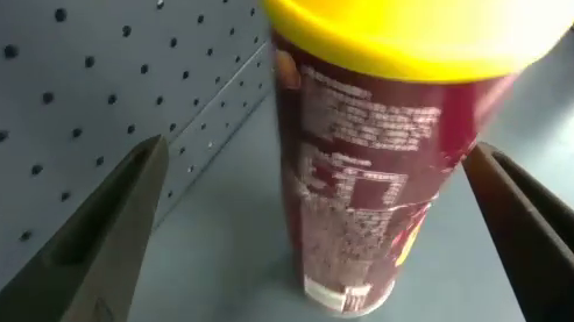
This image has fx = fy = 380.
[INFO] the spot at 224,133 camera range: 0.295 meters
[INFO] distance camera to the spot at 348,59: 0.070 meters
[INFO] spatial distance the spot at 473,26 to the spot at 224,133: 0.245 meters
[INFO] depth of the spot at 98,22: 0.172 meters
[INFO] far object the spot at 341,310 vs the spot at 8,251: the spot at 341,310
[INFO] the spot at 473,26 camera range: 0.064 meters
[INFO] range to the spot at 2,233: 0.168 meters
